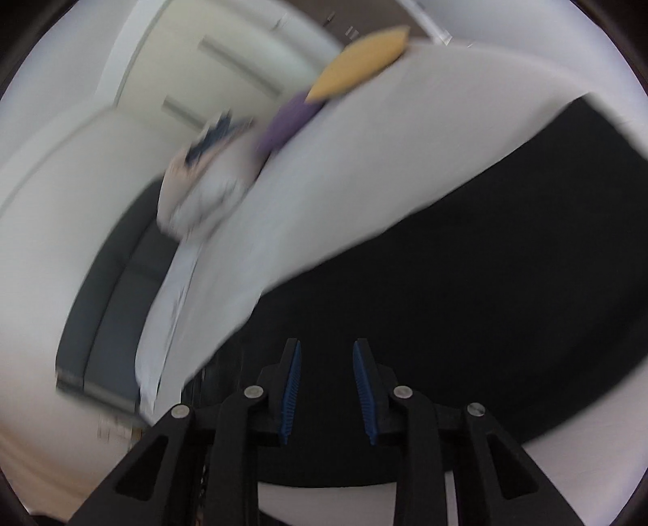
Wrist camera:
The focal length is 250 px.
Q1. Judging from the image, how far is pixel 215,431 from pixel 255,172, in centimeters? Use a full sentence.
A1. The estimated distance from pixel 255,172 to pixel 215,431 is 110.6 centimeters.

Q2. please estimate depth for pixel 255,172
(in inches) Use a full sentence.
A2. Looking through the camera, pixel 255,172 is about 39.8 inches away.

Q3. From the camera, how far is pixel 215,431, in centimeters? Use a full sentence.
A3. In this image, the depth of pixel 215,431 is roughly 6.1 centimeters.

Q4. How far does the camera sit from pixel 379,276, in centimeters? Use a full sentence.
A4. Measured from the camera, pixel 379,276 is 20.6 centimeters away.

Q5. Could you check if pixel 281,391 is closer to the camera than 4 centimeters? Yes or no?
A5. no

